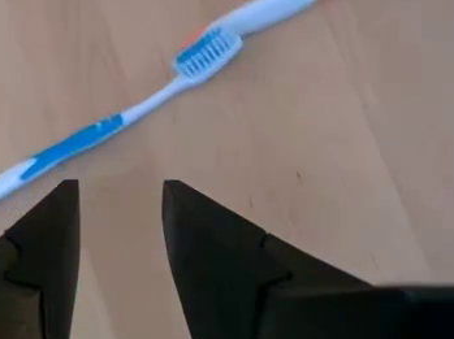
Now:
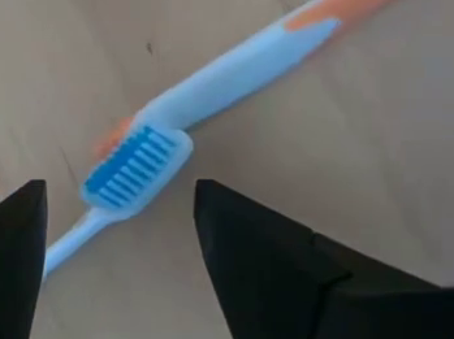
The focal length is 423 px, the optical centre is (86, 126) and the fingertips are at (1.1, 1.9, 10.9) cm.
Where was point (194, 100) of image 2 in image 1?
[246, 19]
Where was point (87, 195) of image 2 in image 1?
[177, 65]
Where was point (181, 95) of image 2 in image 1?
[239, 15]
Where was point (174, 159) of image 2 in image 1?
[232, 49]
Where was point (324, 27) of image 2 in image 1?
out of view
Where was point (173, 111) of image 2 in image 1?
[233, 23]
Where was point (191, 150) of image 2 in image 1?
[241, 47]
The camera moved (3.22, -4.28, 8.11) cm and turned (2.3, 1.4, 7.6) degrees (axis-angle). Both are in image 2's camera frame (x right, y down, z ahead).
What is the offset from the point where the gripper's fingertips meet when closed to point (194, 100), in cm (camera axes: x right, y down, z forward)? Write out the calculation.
In image 1: (246, 19)
Lens distortion: small
Without the rotation = (246, 19) rotated by (-2.3, -1.4, -7.6) degrees = (219, 19)
Shift in y = 19 - 100 = -81 px
Pixels from centre = 19 - 126 = -107 px
Depth = (focal length * move down - pixels from centre * move ahead) / shift = (423 * (-4.28) - (-107) * 8.11) / (-81) = (-1810.44 - (-867.77)) / (-81) = -942.67 / (-81) = 11.6 cm
Right of the camera = (x - centre x) * depth / focal length = (194 - 86) * 11.6 / 423 = 3.0 cm
Down from the camera = (y - centre y) * depth / focal length = (100 - 126) * 11.6 / 423 = -0.7 cm
From the fingertips = (right, down, depth) - fingertips = (3.0, -0.7, 11.6) - (1.1, 1.9, 10.9) = (1.9, -2.6, 0.7) cm
Between the fingers? no
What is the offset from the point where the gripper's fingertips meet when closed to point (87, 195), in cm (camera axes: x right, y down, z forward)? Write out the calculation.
In image 1: (177, 65)
Lens distortion: small
Without the rotation = (177, 65) rotated by (-2.3, -1.4, -7.6) degrees = (158, 72)
Shift in y = 72 - 195 = -123 px
Pixels from centre = 72 - 126 = -54 px
Depth = (focal length * move down - pixels from centre * move ahead) / shift = (423 * (-4.28) - (-54) * 8.11) / (-123) = (-1810.44 - (-437.94)) / (-123) = -1372.5 / (-123) = 11.2 cm
Right of the camera = (x - centre x) * depth / focal length = (87 - 86) * 11.2 / 423 = 0.0 cm
Down from the camera = (y - centre y) * depth / focal length = (195 - 126) * 11.2 / 423 = 1.8 cm
From the fingertips = (right, down, depth) - fingertips = (0.0, 1.8, 11.2) - (1.1, 1.9, 10.9) = (-1.1, -0.1, 0.3) cm
Between the fingers? yes
